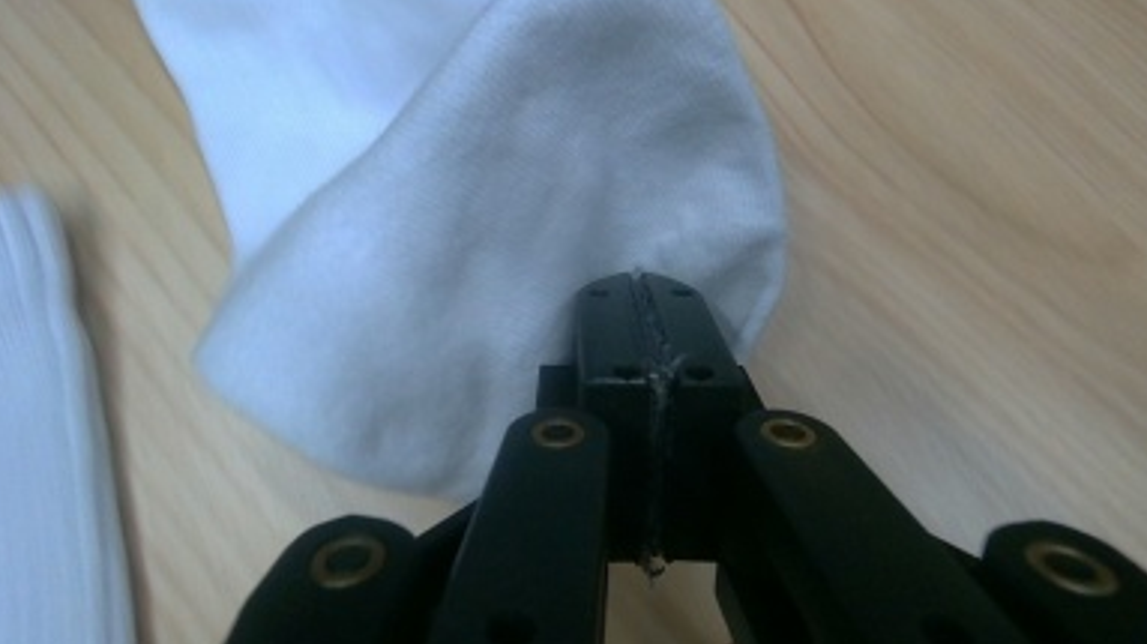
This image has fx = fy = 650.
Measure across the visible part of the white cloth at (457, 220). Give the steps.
Physical span ~ 10.0 cm
Edge pixels: (229, 220), (780, 220)
Apparent span = 780 - 229 = 551 px
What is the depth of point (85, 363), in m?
0.115
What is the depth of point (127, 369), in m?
0.116
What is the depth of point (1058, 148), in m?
0.126
